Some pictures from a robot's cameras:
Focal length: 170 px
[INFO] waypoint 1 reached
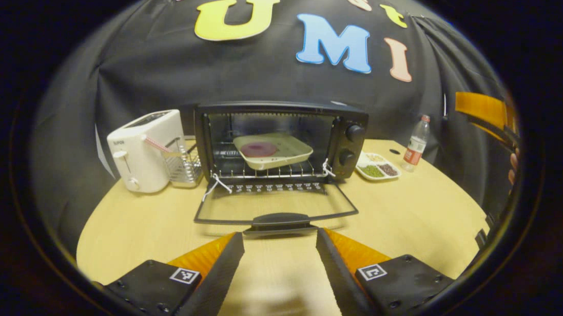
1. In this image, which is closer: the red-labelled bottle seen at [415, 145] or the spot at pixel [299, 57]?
the red-labelled bottle seen at [415, 145]
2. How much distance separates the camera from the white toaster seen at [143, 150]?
24.2 cm
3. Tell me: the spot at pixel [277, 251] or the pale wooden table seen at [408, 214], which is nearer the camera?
the spot at pixel [277, 251]
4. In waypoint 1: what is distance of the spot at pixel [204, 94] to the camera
52.0 cm
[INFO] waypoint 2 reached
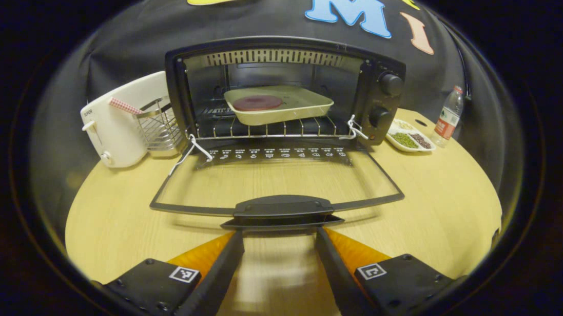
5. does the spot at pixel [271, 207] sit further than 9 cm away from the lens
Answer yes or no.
yes
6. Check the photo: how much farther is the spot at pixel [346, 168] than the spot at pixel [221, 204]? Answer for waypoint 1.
5.8 cm
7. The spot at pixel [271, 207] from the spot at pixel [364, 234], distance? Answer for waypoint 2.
11.7 cm
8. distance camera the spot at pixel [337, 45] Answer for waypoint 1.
49.8 cm
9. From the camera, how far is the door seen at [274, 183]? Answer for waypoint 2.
21.6 cm
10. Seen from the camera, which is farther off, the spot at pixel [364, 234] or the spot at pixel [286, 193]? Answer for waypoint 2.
the spot at pixel [286, 193]
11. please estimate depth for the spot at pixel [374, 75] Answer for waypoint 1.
57.2 cm
